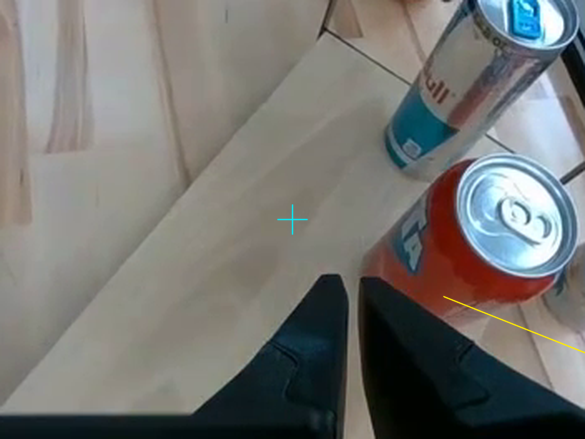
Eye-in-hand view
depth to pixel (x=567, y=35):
9.7 in
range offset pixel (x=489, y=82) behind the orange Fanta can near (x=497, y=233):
2.0 in
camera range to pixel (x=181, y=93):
16.0 in
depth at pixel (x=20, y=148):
14.6 in
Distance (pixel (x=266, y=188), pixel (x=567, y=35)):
7.2 in
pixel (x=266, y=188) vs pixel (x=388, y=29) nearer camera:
pixel (x=266, y=188)
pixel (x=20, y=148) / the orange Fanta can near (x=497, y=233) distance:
12.3 in
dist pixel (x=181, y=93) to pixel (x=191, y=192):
4.3 in
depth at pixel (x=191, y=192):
13.0 in
